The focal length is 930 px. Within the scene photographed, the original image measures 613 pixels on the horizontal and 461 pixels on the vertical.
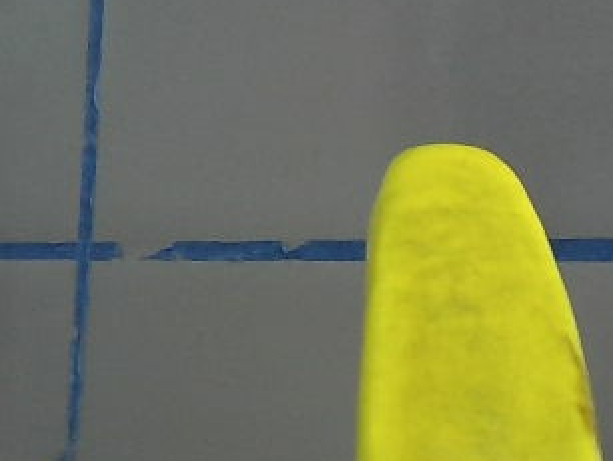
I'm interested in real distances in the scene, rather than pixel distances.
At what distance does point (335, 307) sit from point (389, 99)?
102 millimetres

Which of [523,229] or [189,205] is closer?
[523,229]

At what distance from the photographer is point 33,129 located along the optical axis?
547 millimetres

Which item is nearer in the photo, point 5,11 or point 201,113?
point 201,113

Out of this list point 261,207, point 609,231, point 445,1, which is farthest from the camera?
point 261,207

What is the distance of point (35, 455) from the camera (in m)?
0.520

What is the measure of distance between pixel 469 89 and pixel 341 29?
2.98 inches

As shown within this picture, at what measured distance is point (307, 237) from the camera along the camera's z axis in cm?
45.1

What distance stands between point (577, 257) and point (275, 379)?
0.519 ft

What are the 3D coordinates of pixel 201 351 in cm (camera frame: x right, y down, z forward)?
(-5.3, 6.1, 47.4)

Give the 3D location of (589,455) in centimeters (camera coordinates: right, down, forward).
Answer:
(3.9, 3.1, 12.4)

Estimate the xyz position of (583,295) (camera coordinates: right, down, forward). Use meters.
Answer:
(0.117, 0.028, 0.383)

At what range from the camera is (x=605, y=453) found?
0.372 metres

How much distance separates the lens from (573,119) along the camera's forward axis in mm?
392

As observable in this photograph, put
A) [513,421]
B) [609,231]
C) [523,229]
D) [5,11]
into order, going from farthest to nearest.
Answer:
[5,11]
[609,231]
[523,229]
[513,421]

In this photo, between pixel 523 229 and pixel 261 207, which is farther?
pixel 261 207

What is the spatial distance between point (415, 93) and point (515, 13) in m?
0.058

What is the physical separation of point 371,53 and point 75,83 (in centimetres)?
18.5

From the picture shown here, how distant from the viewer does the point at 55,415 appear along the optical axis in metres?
0.517

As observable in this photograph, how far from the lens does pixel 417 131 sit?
1.405 feet

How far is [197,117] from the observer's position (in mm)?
492

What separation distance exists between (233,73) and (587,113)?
0.610 feet

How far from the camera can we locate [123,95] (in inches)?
20.37
